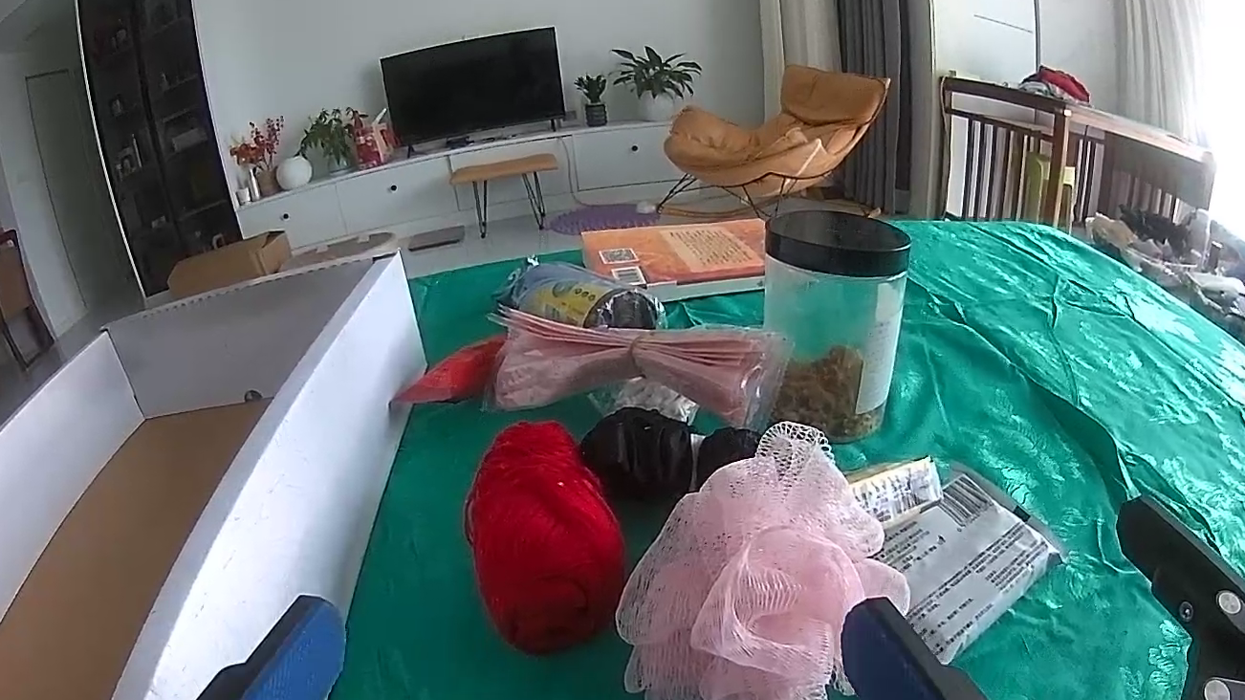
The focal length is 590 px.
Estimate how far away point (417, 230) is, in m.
2.76
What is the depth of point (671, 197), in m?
2.45
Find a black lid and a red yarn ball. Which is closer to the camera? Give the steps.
Black lid: pixel (833, 242), depth ≈ 27.8 cm
Red yarn ball: pixel (541, 527), depth ≈ 23.1 cm
Compare the depths: 23.1 < 27.8
Closer to the camera: red yarn ball
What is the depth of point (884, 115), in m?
2.18
